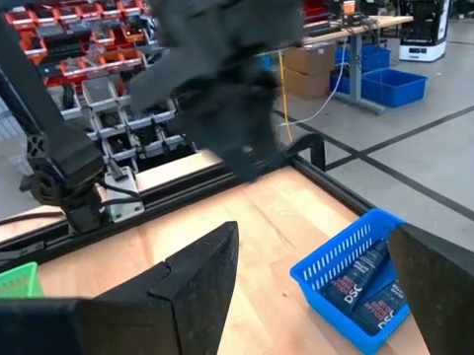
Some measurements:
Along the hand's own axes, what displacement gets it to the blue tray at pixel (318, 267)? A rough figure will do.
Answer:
Move 3 centimeters right, 17 centimeters down and 21 centimeters forward.
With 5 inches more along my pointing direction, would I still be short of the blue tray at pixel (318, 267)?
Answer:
Yes
